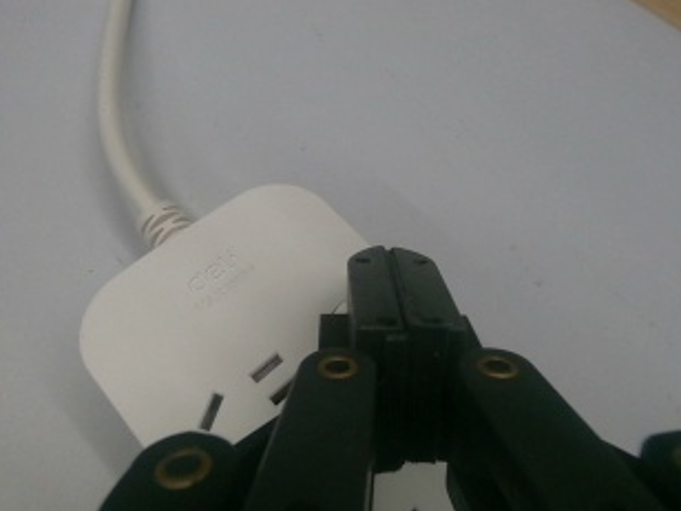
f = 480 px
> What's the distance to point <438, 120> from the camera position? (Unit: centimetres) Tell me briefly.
Approximately 19cm.
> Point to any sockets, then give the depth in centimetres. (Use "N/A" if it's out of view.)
<246, 392>, 10cm
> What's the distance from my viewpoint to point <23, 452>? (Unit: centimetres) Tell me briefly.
Its depth is about 12cm.
